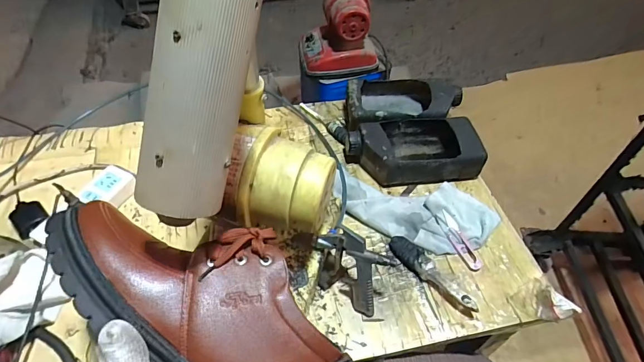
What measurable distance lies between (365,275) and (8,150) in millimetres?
672

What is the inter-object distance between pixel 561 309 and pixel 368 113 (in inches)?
16.57

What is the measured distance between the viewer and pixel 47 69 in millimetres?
1633

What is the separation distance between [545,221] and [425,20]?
1.288m

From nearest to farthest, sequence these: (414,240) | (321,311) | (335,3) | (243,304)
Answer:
(243,304), (321,311), (414,240), (335,3)

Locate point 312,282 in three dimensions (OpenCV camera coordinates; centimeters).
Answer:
(-1.2, 12.8, 47.4)

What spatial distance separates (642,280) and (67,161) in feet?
4.859

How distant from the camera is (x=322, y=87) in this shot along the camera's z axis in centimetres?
109.7

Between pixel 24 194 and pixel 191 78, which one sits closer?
pixel 191 78

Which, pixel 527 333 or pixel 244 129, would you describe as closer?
pixel 244 129

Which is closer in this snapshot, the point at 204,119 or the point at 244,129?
the point at 204,119

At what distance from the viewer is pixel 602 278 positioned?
106.8 centimetres

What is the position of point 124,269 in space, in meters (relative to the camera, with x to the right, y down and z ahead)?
(-0.163, 0.073, 0.308)

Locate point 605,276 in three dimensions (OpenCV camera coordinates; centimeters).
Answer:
(80.9, 27.3, 106.8)

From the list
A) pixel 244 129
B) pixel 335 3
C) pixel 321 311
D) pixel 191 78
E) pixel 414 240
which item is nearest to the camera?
pixel 191 78

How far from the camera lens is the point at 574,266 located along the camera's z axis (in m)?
1.102

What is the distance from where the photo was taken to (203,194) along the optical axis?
0.270 m

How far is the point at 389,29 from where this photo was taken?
1971 mm

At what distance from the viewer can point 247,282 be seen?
0.324 m

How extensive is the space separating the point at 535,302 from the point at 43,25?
2.263 meters

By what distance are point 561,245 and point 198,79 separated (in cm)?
118.2

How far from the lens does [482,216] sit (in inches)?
24.08

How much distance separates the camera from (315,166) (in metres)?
0.396
